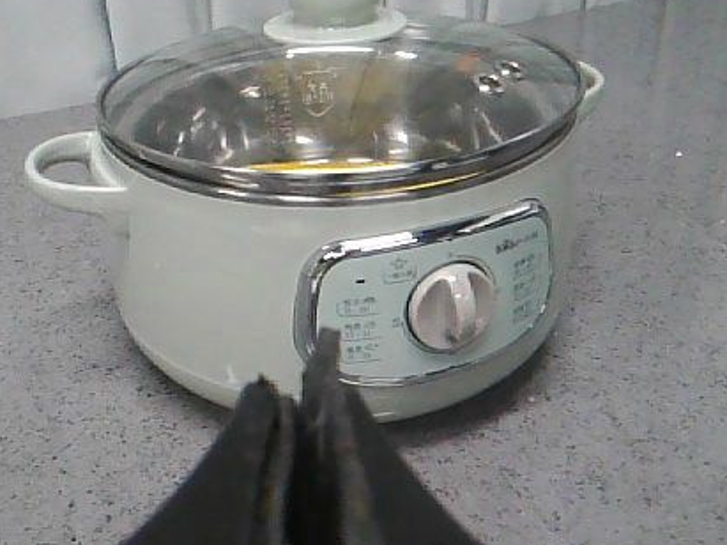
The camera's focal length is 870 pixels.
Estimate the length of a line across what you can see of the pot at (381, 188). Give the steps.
Physical size ≈ 25.7 cm
Opposite edges: (136, 342), (563, 55)
Apparent size = sqrt((563 - 136)^2 + (342 - 55)^2) = 514 px
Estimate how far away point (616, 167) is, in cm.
64.9
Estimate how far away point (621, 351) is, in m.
0.464
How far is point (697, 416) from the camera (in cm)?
42.0
